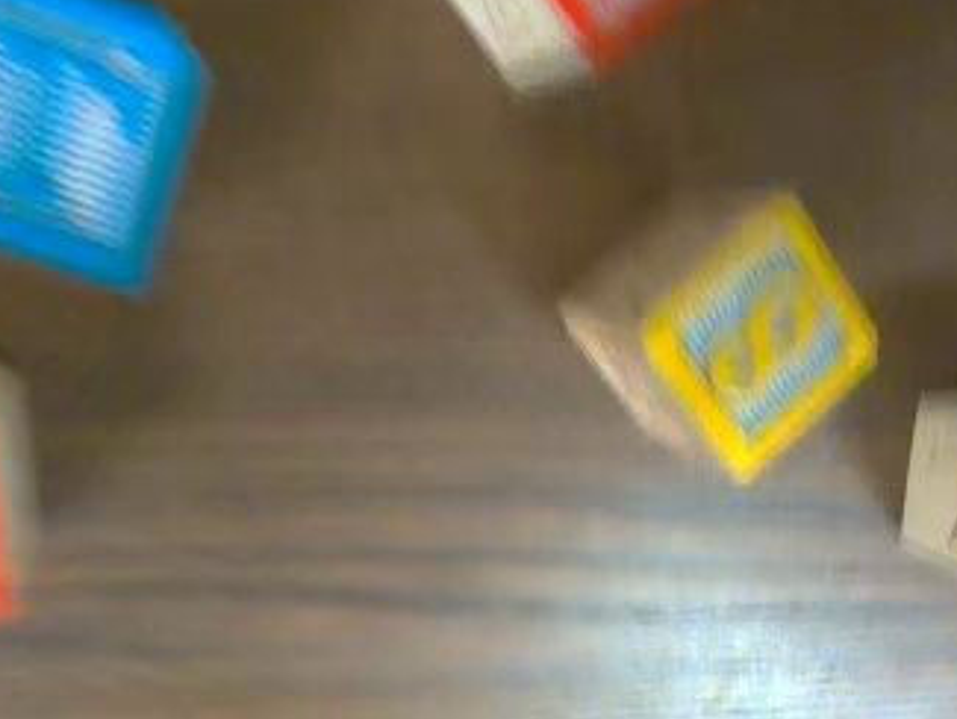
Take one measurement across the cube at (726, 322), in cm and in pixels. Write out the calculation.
Real size ≈ 4.0 cm
Edges: (649, 231), (811, 422)
Size in the image = √((811 - 649)² + (422 - 231)²) = 250 px
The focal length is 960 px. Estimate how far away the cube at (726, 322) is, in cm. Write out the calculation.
Distance from the camera = focal length · real size / size in the image = 960 · 4.0 / 250 = 15.4 cm
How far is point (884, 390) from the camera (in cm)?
18.7
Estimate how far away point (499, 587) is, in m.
0.177
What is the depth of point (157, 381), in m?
0.151
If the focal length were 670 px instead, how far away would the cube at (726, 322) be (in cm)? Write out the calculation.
Distance from the camera = focal length · real size / size in the image = 670 · 4.0 / 250 = 10.7 cm
